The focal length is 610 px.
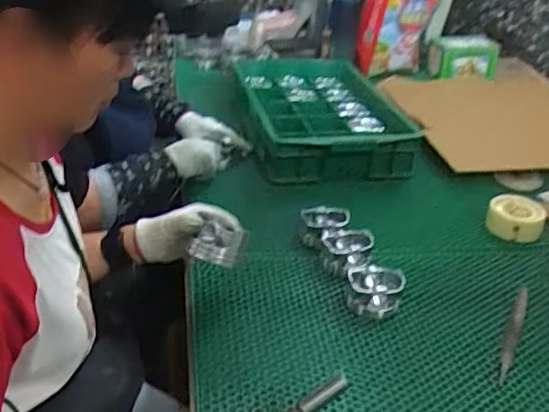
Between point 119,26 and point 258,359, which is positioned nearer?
point 119,26

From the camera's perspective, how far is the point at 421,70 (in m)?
1.77

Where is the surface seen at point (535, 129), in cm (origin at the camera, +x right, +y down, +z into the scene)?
(68.7, -20.1, 162.2)

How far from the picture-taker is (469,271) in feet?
3.29

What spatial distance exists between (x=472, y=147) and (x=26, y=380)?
137.6 cm

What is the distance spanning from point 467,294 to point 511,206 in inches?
9.44

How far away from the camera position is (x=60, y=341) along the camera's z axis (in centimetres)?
62.0

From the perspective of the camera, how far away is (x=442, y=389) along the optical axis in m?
0.80

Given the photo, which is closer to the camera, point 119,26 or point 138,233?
point 119,26

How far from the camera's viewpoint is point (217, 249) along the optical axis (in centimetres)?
76.5

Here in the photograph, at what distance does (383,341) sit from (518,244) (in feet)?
1.19

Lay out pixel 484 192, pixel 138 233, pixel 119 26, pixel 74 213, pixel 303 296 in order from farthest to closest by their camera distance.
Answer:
pixel 484 192
pixel 303 296
pixel 138 233
pixel 74 213
pixel 119 26

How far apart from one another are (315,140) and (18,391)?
2.394ft

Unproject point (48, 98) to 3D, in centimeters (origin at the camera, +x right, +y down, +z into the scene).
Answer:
(-20.3, -9.7, 54.3)

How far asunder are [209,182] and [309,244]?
0.794 feet

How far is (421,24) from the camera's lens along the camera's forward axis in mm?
1691

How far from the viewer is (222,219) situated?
809mm

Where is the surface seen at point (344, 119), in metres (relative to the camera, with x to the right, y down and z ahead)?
(0.154, -0.190, 1.344)

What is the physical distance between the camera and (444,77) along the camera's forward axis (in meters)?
1.69

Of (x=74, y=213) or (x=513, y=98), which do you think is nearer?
(x=74, y=213)

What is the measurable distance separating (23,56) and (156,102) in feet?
2.76

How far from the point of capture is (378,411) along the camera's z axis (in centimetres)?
75.3

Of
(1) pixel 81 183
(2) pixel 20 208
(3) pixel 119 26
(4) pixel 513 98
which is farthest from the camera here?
(4) pixel 513 98
